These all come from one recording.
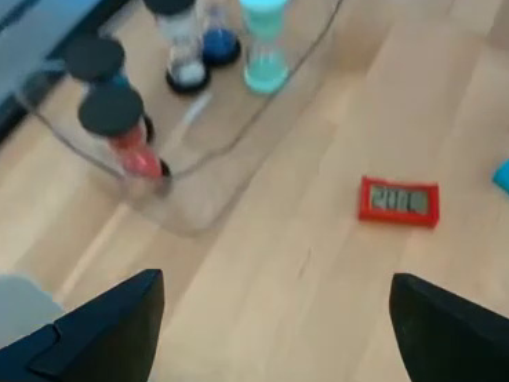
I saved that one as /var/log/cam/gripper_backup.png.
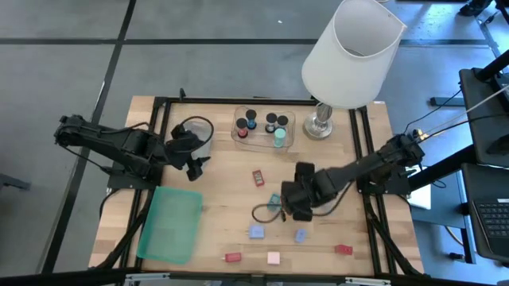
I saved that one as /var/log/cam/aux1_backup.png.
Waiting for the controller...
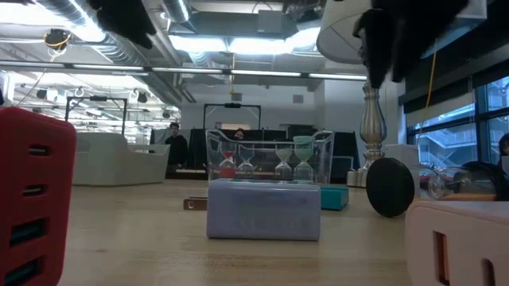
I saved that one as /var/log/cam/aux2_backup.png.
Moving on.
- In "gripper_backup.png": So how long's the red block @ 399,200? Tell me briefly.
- 63 millimetres.
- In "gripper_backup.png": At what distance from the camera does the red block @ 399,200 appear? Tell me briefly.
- Somewhere near 366 millimetres.
